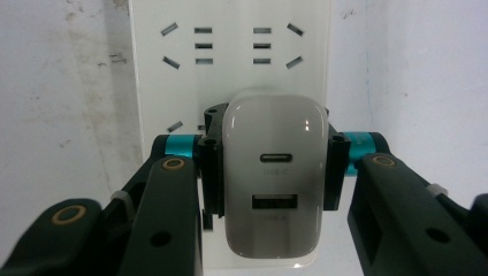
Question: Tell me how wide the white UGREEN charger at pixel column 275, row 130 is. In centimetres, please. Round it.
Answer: It measures about 3 centimetres.

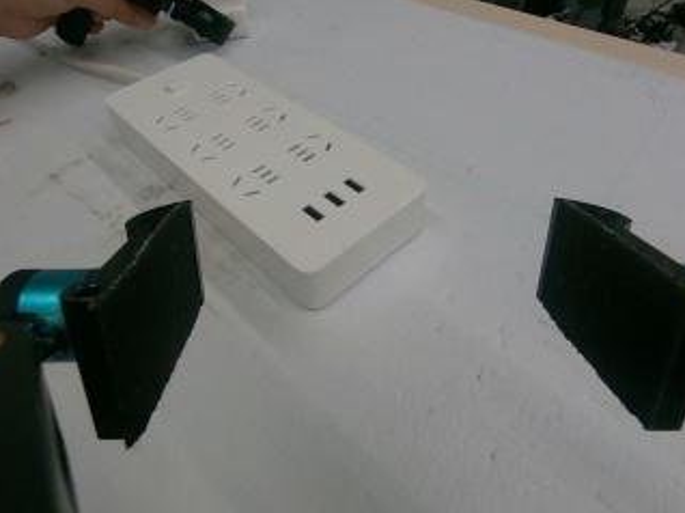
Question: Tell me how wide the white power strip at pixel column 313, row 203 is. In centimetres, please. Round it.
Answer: It measures about 9 centimetres.

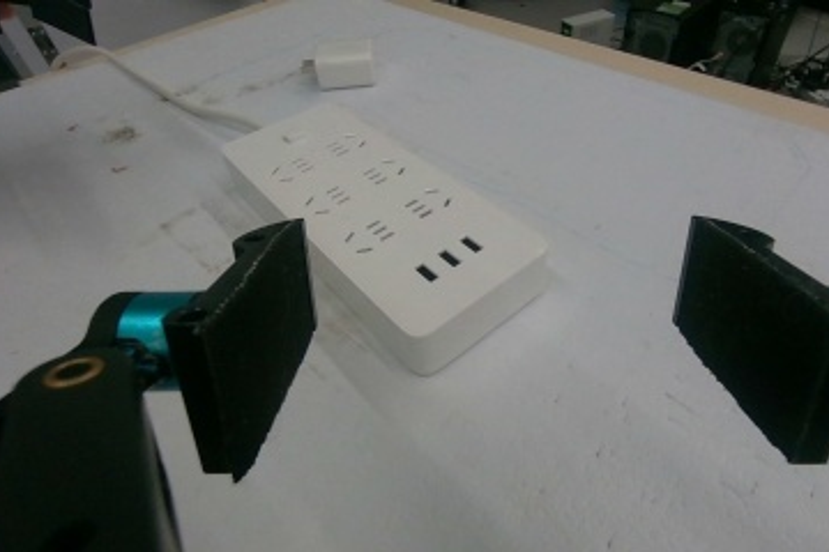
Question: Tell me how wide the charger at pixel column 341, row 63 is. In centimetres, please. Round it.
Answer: It measures about 4 centimetres.

